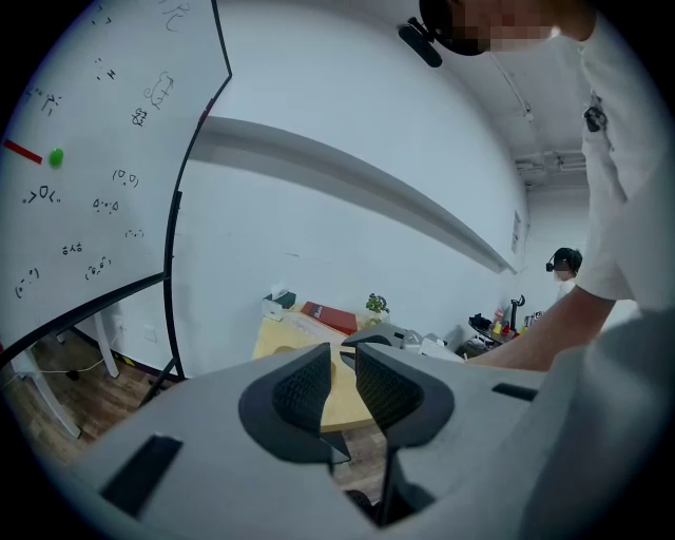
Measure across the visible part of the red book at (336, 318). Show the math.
Real size ≈ 24.5 cm
Edges: (305, 305), (355, 326)
Size in the image = sqrt((355 - 305)^2 + (326 - 305)^2) = 54 px
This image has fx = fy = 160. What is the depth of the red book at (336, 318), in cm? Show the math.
Distance from the camera = focal length * real size / size in the image = 160 * 24.5 / 54 = 72.6 cm
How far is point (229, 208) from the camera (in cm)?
61.1
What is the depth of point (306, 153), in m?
0.641
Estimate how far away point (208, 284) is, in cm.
63.6
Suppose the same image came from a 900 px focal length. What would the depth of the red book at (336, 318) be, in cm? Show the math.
Distance from the camera = focal length * real size / size in the image = 900 * 24.5 / 54 = 408.3 cm
